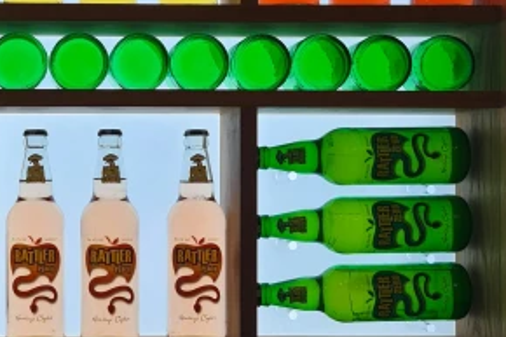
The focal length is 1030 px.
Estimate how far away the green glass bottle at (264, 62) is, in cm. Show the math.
Opposite edges: (230, 62), (290, 62)
Actual span ~ 7.9 cm
Span in the image = 290 - 230 = 60 px
Distance from the camera = focal length * actual span / span in the image = 1030 * 7.9 / 60 = 135.6 cm
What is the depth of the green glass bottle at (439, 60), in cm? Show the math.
Opposite edges: (411, 63), (474, 63)
Actual span ~ 8.5 cm
Span in the image = 474 - 411 = 63 px
Distance from the camera = focal length * actual span / span in the image = 1030 * 8.5 / 63 = 139.0 cm
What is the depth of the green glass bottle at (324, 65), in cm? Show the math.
Opposite edges: (291, 62), (351, 62)
Actual span ~ 8.0 cm
Span in the image = 351 - 291 = 60 px
Distance from the camera = focal length * actual span / span in the image = 1030 * 8.0 / 60 = 137.3 cm
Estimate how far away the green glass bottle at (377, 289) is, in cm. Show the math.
Opposite edges: (257, 295), (472, 291)
Actual span ~ 28.7 cm
Span in the image = sqrt((472 - 257)**2 + (295 - 291)**2) = 215 px
Distance from the camera = focal length * actual span / span in the image = 1030 * 28.7 / 215 = 137.5 cm
